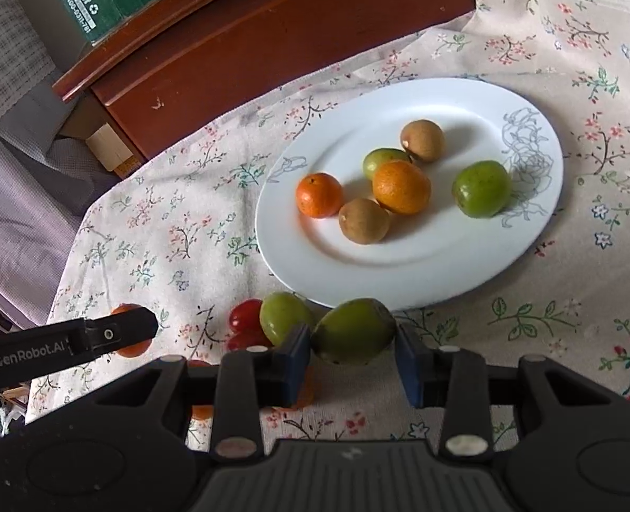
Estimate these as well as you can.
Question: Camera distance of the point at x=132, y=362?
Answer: around 263 mm

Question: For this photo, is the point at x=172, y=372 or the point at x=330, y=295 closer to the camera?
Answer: the point at x=172, y=372

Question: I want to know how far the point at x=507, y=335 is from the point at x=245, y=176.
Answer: around 248 mm

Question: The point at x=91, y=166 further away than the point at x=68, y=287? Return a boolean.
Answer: true

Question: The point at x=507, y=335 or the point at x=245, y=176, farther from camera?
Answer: the point at x=245, y=176

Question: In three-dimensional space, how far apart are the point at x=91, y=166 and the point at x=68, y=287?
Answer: around 278 mm

